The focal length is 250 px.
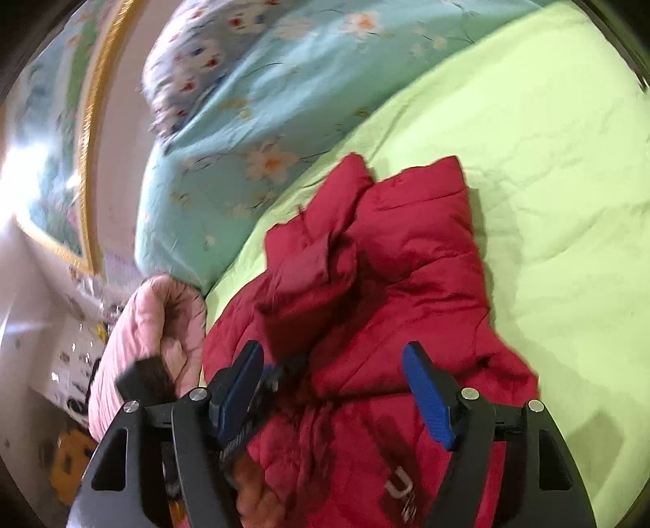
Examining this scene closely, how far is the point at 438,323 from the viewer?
0.531 ft

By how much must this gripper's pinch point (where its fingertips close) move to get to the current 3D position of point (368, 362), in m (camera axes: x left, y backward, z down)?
(-0.029, -0.052, 0.027)

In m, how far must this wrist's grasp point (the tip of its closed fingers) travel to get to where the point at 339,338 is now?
0.08

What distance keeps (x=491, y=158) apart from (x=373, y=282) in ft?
0.60

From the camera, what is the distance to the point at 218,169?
44.2cm

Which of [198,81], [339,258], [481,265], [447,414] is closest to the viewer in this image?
[447,414]

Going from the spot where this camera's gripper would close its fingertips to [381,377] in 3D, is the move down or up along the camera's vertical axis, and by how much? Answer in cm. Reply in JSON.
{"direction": "down", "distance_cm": 3.6}

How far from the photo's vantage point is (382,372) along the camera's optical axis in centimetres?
16.9

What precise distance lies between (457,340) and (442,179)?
0.13 metres

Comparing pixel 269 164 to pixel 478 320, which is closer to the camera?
pixel 478 320

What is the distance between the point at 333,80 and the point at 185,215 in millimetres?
456

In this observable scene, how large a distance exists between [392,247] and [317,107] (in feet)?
1.03

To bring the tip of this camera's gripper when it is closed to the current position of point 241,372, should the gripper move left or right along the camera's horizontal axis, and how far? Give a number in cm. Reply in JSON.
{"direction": "left", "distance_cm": 3.5}

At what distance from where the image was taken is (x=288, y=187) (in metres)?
0.50

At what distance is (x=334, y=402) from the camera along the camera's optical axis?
22.3cm

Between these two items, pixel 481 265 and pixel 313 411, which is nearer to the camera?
pixel 481 265

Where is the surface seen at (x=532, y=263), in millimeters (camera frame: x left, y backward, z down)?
(-153, -143, -11)

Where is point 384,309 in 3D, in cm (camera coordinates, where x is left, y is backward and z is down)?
(-4.5, -20.1, 2.6)

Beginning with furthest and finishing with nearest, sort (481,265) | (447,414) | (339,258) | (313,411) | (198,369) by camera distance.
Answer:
(198,369), (313,411), (339,258), (481,265), (447,414)

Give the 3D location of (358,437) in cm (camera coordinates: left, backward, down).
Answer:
(-2.4, -17.4, 13.1)

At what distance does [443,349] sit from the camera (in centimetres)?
14.8

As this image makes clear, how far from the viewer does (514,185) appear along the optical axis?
0.17m

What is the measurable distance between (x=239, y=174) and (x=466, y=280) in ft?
1.52

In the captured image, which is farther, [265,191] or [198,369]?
[198,369]

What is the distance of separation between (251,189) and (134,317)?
625 mm

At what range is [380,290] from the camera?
0.694ft

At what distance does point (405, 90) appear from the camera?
0.31 metres
